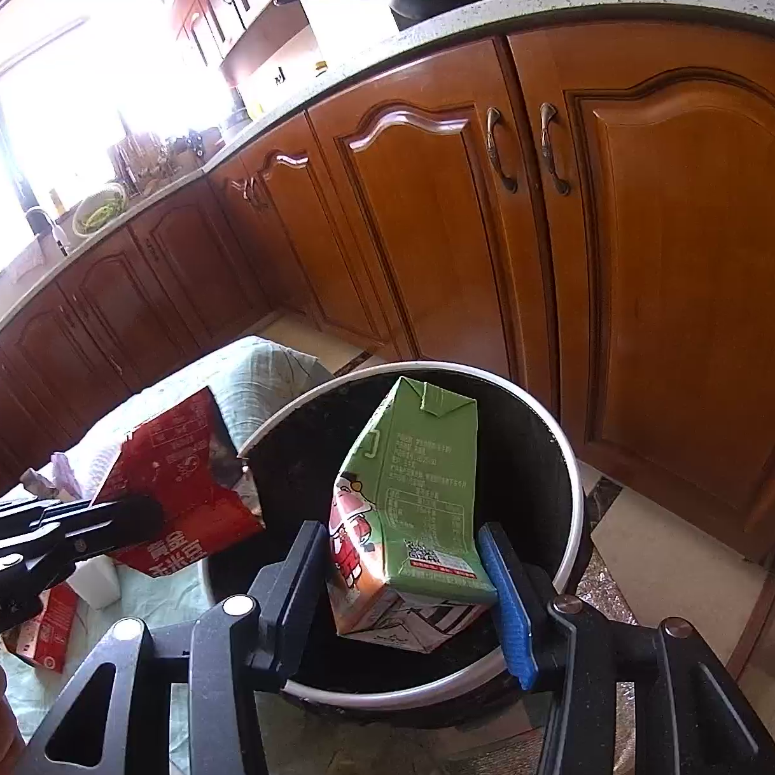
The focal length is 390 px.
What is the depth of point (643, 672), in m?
0.061
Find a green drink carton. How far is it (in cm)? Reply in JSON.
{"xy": [406, 576], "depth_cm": 9.0}
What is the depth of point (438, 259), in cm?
62.0
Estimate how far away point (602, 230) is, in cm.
36.1
